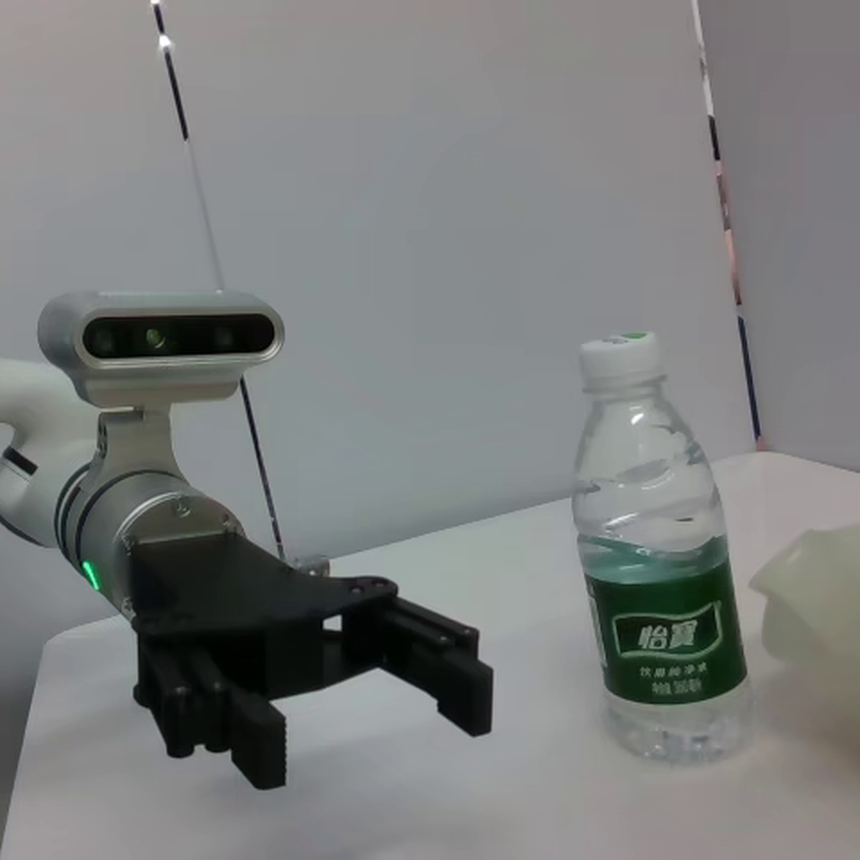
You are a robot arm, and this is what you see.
Okay, and how long is the bottle cap? Reply in plain English.
Answer: close to 1.2 in
Would the bottle cap go between two walls 2 in apart? Reply YES or NO.
Answer: YES.
What would you say the width of the green label is? Reply in plain English.
Answer: 2.2 in wide.
How much is the distance from the bottle cap at [622, 359] to the green label at [669, 644]? Reply in plain English.
Answer: Straight line: 4.6 in.
